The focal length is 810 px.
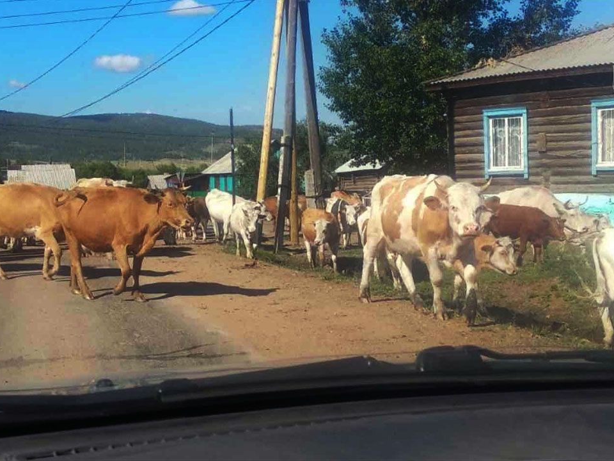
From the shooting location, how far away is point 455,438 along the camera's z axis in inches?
108

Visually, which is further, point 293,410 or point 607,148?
point 607,148

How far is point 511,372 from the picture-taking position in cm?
362

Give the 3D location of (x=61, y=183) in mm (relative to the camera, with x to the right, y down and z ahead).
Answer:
(-18637, -3564, 61123)

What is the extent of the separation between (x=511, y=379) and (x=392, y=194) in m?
9.05

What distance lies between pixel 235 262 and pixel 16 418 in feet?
53.0

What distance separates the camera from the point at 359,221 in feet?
60.1

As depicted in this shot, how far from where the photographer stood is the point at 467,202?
418 inches

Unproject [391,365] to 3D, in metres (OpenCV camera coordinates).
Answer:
(0.38, 0.61, 3.70)

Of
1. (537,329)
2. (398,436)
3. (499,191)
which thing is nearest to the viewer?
(398,436)

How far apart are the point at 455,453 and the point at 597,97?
1878cm

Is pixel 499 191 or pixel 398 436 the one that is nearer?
pixel 398 436

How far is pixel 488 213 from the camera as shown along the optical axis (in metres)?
10.7

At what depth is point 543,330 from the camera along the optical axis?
1002cm

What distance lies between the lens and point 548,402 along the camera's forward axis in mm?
3365

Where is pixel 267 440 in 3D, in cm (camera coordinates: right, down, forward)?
(-13, 70, 271)

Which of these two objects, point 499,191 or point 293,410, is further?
point 499,191

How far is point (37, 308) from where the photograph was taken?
11687 mm

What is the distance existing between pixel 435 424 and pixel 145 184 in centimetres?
6004

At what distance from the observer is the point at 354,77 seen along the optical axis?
113 feet

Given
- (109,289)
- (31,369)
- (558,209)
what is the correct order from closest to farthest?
(31,369), (109,289), (558,209)

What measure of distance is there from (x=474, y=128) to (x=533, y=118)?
6.05 ft

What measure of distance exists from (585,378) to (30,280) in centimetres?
1324
